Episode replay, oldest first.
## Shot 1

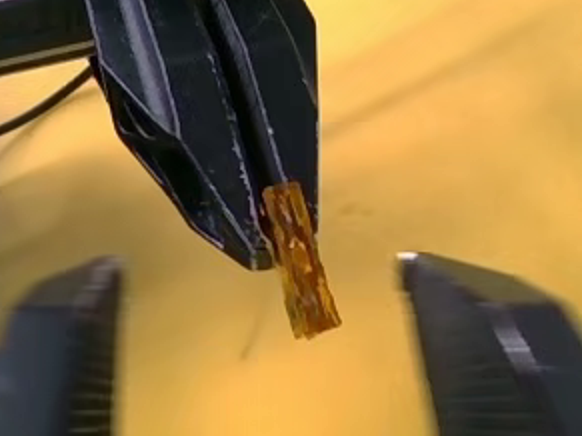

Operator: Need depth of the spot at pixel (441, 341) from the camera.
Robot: Approx. 0.092 m.
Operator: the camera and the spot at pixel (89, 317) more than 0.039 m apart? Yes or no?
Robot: Yes.
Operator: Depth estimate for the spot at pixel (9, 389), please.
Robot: Approx. 0.064 m.
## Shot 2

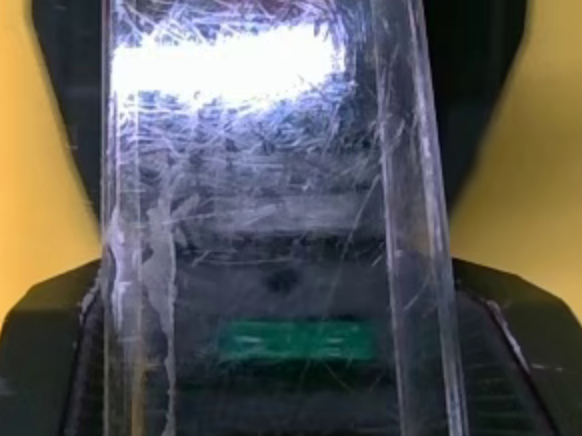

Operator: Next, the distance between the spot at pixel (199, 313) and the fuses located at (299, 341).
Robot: Approx. 0.012 m.
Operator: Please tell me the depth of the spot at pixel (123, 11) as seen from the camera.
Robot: Approx. 0.097 m.
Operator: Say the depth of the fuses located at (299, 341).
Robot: Approx. 0.091 m.
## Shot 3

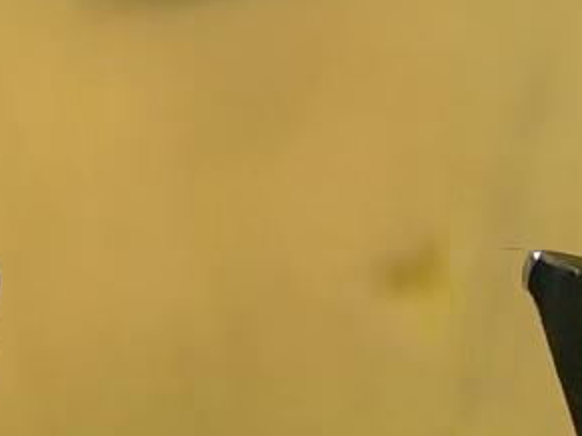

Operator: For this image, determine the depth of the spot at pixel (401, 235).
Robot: Approx. 0.166 m.
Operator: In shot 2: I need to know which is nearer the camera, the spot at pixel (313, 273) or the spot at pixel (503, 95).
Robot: The spot at pixel (313, 273).
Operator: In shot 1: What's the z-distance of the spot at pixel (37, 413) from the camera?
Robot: Approx. 0.062 m.
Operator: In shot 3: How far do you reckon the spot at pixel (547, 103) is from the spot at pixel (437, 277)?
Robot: Approx. 0.048 m.
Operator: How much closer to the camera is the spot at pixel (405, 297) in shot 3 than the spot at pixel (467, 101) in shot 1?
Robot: 0.147 m.
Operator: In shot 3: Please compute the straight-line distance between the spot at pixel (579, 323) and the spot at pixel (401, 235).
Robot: Approx. 0.071 m.
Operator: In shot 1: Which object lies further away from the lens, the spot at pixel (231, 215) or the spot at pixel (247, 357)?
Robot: The spot at pixel (247, 357).
